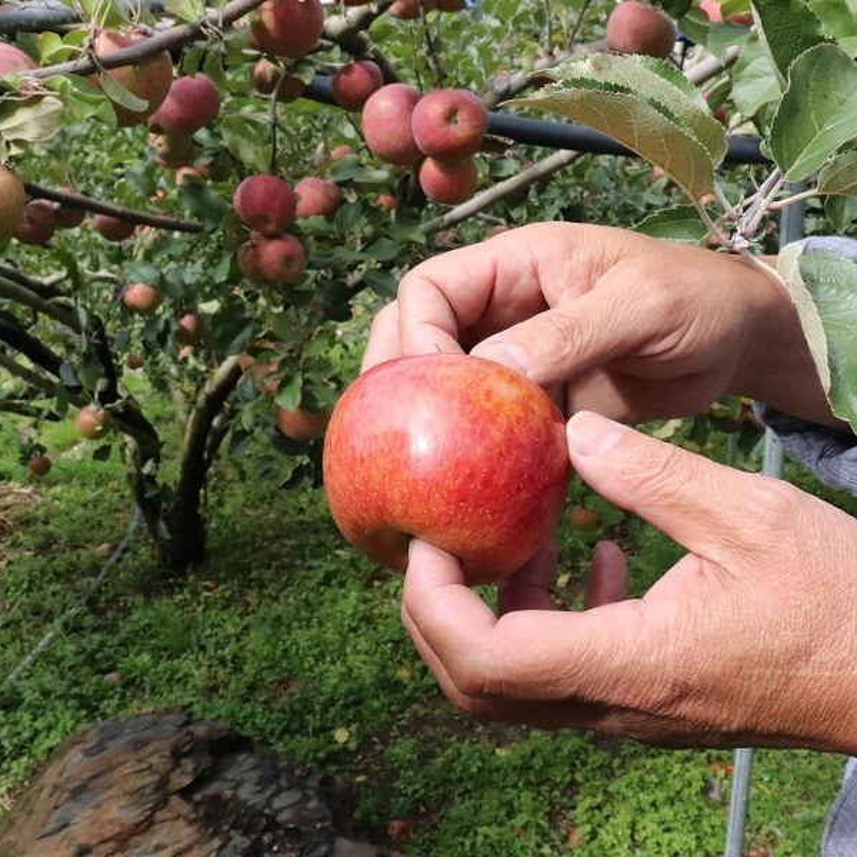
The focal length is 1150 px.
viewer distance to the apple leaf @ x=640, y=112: 13 inches.
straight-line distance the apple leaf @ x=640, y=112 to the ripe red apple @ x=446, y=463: 5 inches.
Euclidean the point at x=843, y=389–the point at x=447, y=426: 5 inches.
